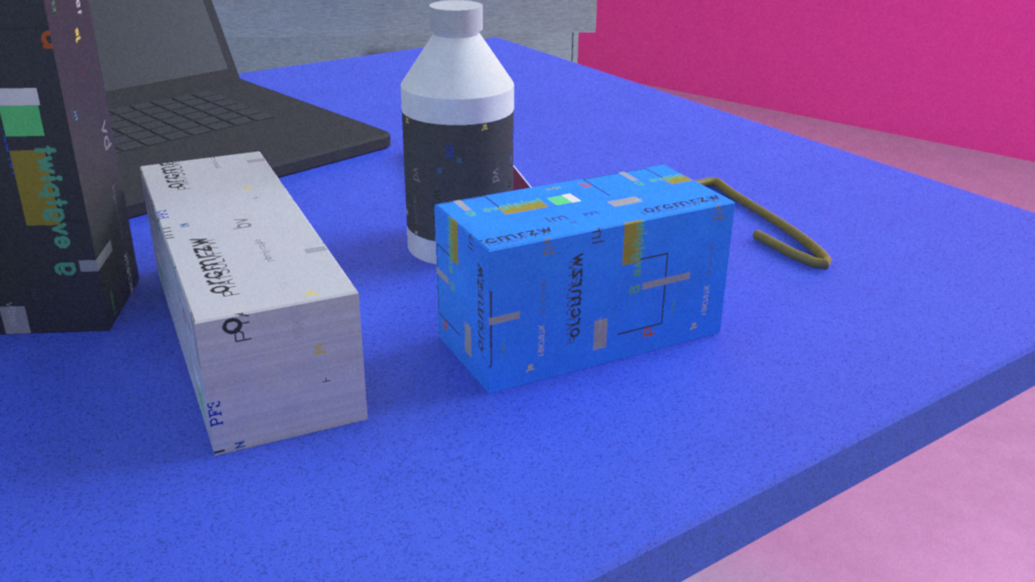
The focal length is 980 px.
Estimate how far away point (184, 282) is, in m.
0.417
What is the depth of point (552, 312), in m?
0.457
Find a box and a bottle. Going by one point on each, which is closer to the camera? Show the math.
Box: pixel (254, 302), depth ~ 40.1 cm
Bottle: pixel (454, 121), depth ~ 54.6 cm
Depths: 40.1 < 54.6
Closer: box
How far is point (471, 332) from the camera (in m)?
0.464
